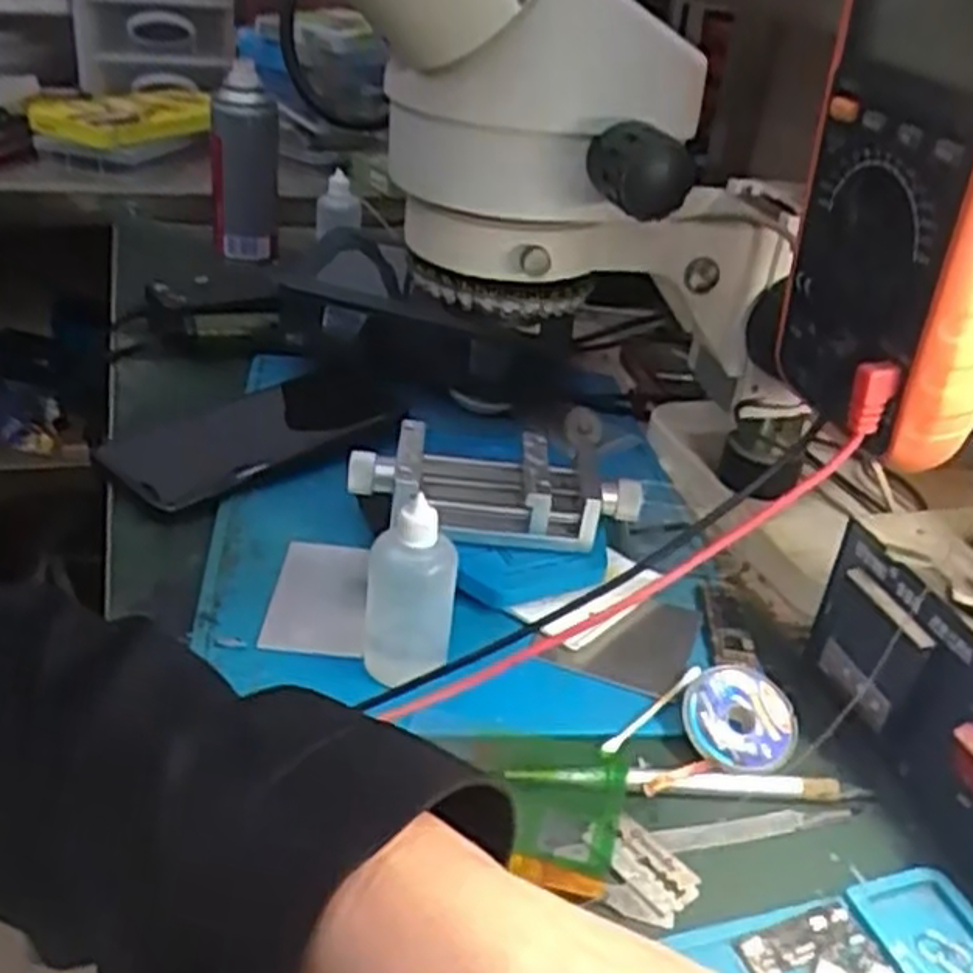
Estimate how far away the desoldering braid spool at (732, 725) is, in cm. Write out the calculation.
Edge pixels: (681, 720), (797, 720)
Actual size: about 4.7 cm
Size in the image = 797 - 681 = 116 px
Focal length: about 1000 px
Depth = focal length * actual size / size in the image = 1000 * 4.7 / 116 = 40.5 cm
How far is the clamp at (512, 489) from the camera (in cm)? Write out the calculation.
Edge pixels: (346, 473), (643, 502)
Actual size: about 14.7 cm
Size in the image = sqrt((643 - 346)^2 + (502 - 473)^2) = 298 px
Depth = focal length * actual size / size in the image = 1000 * 14.7 / 298 = 49.3 cm
